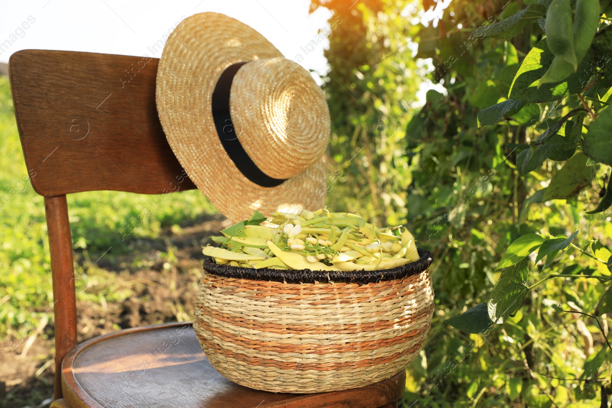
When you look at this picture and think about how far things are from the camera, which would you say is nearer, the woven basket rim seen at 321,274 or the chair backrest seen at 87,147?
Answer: the woven basket rim
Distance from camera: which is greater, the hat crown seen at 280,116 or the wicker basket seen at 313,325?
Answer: the hat crown
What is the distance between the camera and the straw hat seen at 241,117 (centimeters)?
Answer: 99.1 cm
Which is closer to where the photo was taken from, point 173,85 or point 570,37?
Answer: point 570,37
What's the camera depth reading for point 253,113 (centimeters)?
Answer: 98.8 cm
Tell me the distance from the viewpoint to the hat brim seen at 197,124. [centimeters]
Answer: 100.7 cm
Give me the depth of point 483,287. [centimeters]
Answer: 109.5 cm
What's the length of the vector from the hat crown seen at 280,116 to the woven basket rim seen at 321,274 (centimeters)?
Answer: 38.5 cm
